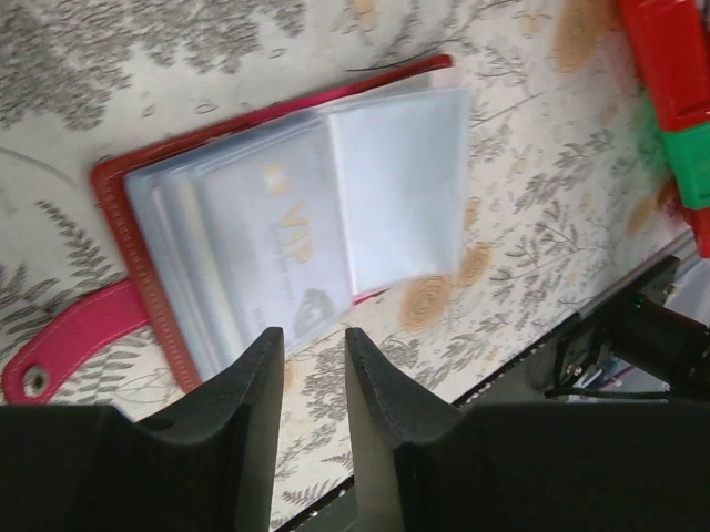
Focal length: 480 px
- how far apart pixel x=592, y=377 and pixel x=388, y=398
[millimetres]
- ~463 mm
- how far apart pixel x=54, y=303 and pixel x=71, y=293
[millimetres]
- ~6 mm
- how far apart pixel x=87, y=377 and pixel x=611, y=89
[millimetres]
- ~342 mm
- From the camera, how far is pixel x=87, y=377 (millimetres)?
- ~170 mm
- Find the difference in distance from the camera, pixel x=592, y=377 versus pixel x=71, y=293. [millimetres]
- ~327 mm
- Compute the depth of pixel x=611, y=89 in camera coordinates. [millimetres]
- ~319 mm
